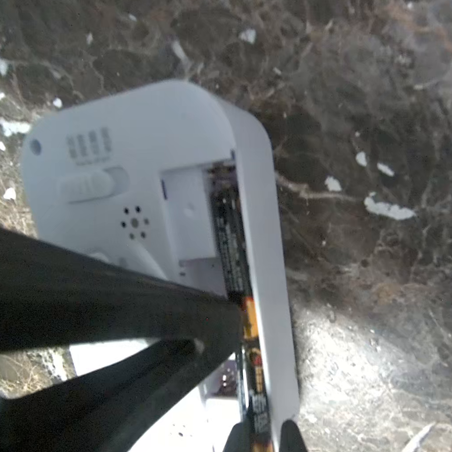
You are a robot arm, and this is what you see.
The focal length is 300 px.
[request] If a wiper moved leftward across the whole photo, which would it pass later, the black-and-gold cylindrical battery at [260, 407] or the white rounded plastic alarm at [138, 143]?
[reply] The white rounded plastic alarm.
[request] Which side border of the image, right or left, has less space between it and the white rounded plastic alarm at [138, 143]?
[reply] Left.
